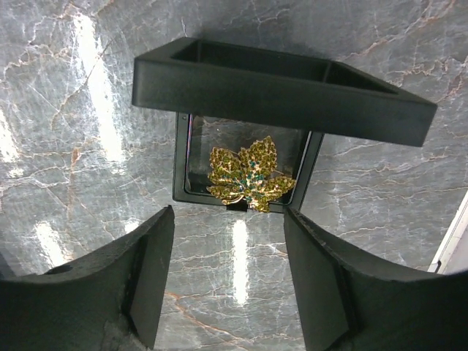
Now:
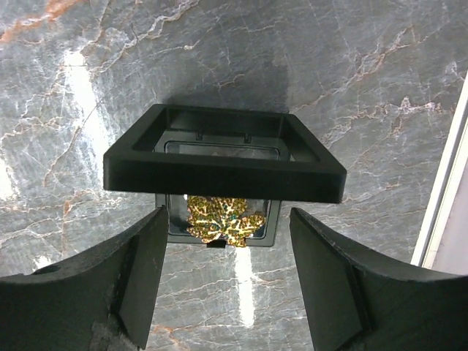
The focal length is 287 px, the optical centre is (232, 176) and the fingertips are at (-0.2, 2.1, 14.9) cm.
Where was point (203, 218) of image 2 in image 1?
[226, 176]
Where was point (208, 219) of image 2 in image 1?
[232, 178]
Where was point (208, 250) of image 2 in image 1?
[226, 214]
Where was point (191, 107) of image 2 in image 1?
[225, 44]
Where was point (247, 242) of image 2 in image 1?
[271, 207]
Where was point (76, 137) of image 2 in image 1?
[90, 74]
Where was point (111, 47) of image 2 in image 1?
out of view
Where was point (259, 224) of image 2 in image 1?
[287, 187]
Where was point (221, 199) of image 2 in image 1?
[250, 155]
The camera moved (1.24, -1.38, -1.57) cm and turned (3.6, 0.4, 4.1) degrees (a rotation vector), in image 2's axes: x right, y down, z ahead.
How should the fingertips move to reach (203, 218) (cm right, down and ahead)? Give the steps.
In image 1: (226, 176)
Lens distortion: small
With the camera's turn undone = (226, 176) rotated by (-3.6, -0.4, -4.1) degrees = (225, 195)
Disparity in y = 195 − 218 = -23 px
Pixels from centre = 195 − 176 = 19 px
Depth = (focal length × move down − pixels from centre × move ahead) ÷ disparity = (287 × (-1.38) − 19 × (-1.57)) ÷ (-23) = (-396.06 − (-29.83)) ÷ (-23) = -366.23 ÷ (-23) = 15.9 cm
Right of the camera = (x − centre x) × depth ÷ focal length = (203 − 232) × 15.9 ÷ 287 = -1.6 cm
Down from the camera = (y − centre y) × depth ÷ focal length = (218 − 176) × 15.9 ÷ 287 = 2.3 cm
From the fingertips = (right, down, depth) − fingertips = (-1.6, 2.3, 15.9) − (-0.2, 2.1, 14.9) = (-1.4, 0.2, 1.0) cm
Between the fingers? yes
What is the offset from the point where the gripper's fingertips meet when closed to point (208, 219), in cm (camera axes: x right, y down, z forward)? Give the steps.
In image 1: (232, 178)
Lens distortion: small
With the camera's turn undone = (232, 178) rotated by (-3.6, -0.4, -4.1) degrees = (231, 196)
Disparity in x = 231 − 208 = 23 px
Pixels from centre = 231 − 232 = -1 px
Depth = (focal length × move right − pixels from centre × move ahead) ÷ disparity = (287 × 1.24 − (-1) × (-1.57)) ÷ 23 = (355.88 − 1.57) ÷ 23 = 354.31 ÷ 23 = 15.4 cm
Right of the camera = (x − centre x) × depth ÷ focal length = (208 − 232) × 15.4 ÷ 287 = -1.3 cm
Down from the camera = (y − centre y) × depth ÷ focal length = (219 − 176) × 15.4 ÷ 287 = 2.3 cm
From the fingertips = (right, down, depth) − fingertips = (-1.3, 2.3, 15.4) − (-0.2, 2.1, 14.9) = (-1.1, 0.2, 0.5) cm
Between the fingers? yes
